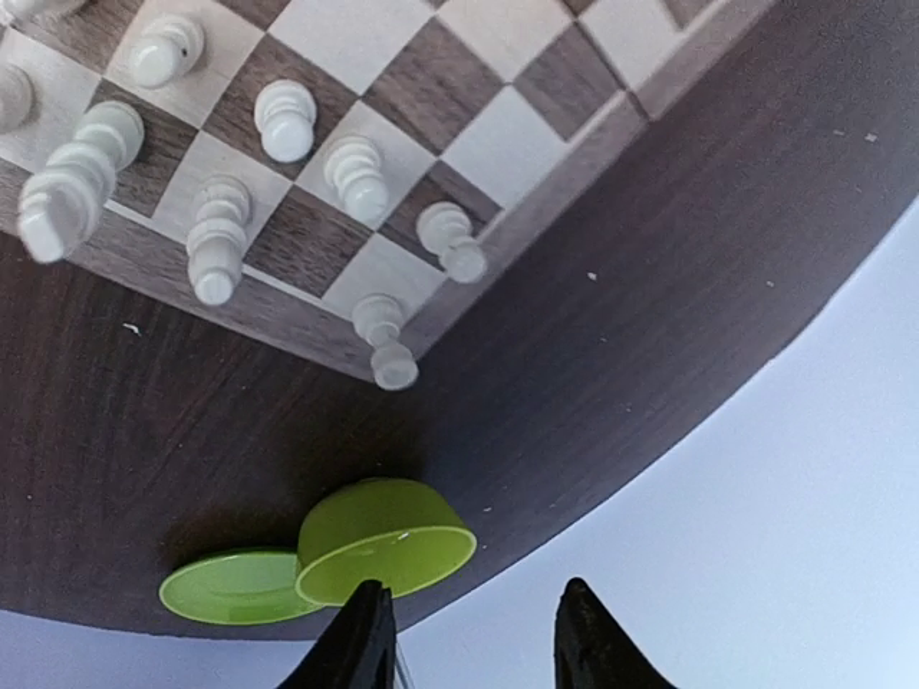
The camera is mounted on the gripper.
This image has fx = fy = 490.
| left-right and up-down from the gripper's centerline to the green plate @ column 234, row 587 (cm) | 18.7 to the left; 22.4 down |
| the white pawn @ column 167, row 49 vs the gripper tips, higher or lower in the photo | higher |
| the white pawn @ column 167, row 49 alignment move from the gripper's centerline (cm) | 7.0 to the left; 11.5 up |
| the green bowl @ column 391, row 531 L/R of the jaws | left |
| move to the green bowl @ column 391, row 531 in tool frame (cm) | 4.0 to the left; 9.4 down; 11.0 forward |
